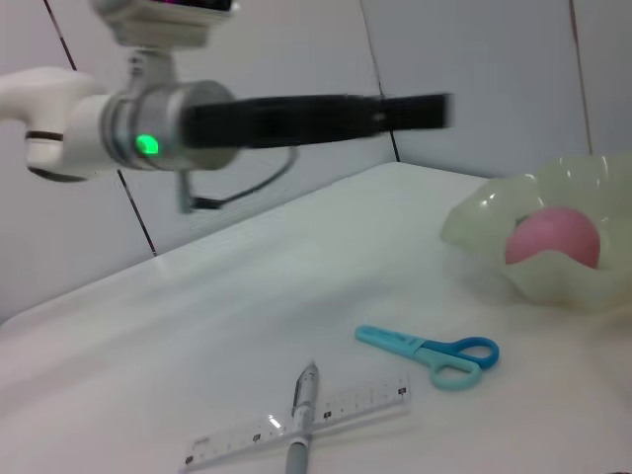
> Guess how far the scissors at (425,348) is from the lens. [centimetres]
43.1 centimetres.
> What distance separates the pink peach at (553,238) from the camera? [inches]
17.0 inches.
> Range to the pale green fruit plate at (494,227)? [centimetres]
53.9 centimetres.
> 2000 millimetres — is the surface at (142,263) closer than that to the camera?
Yes.
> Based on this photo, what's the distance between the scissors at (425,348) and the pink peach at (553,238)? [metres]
0.121 metres.
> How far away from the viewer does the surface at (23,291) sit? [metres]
0.784 metres.
